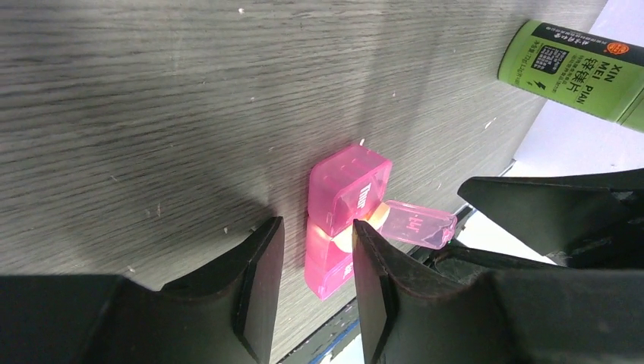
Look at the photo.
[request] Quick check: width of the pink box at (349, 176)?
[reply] Around 4.3 centimeters, I'd say.
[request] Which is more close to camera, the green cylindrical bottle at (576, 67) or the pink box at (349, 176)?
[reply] the pink box
